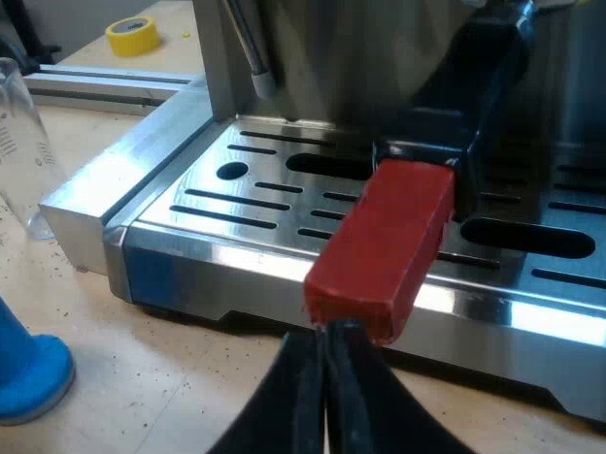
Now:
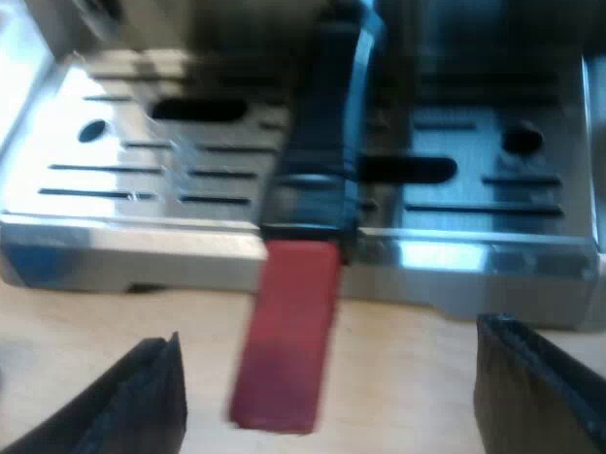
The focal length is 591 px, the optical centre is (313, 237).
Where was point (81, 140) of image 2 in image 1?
[220, 176]
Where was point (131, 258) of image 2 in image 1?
[238, 278]
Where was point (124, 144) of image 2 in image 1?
[259, 184]
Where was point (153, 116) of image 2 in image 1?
[290, 166]
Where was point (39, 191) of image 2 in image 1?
[171, 207]
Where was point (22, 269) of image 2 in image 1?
[134, 277]
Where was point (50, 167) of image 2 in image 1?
[187, 191]
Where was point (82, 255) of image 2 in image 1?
[192, 269]
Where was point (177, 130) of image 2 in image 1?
[309, 179]
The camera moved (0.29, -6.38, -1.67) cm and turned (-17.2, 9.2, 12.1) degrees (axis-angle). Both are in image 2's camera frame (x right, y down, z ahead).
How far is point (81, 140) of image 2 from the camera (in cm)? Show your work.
Same point in image 1: (220, 176)
Lens distortion: small
With the camera's turn undone = (220, 176) rotated by (17.2, -9.2, -12.1) degrees = (75, 14)
Shift in y = 14 − 140 = -126 px
Pixels from centre = 14 − 237 = -223 px
Depth = (focal length × move down − pixels from centre × move ahead) ÷ shift = (591 × (-6.38) − (-223) × (-1.67)) ÷ (-126) = (-3770.58 − 372.41) ÷ (-126) = -4142.99 ÷ (-126) = 32.9 cm
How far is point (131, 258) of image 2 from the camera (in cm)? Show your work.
Same point in image 1: (238, 278)
Lens distortion: small
With the camera's turn undone = (238, 278) rotated by (17.2, -9.2, -12.1) degrees = (128, 124)
Shift in y = 124 − 258 = -134 px
Pixels from centre = 124 − 237 = -113 px
Depth = (focal length × move down − pixels from centre × move ahead) ÷ shift = (591 × (-6.38) − (-113) × (-1.67)) ÷ (-134) = (-3770.58 − 188.71) ÷ (-134) = -3959.29 ÷ (-134) = 29.5 cm
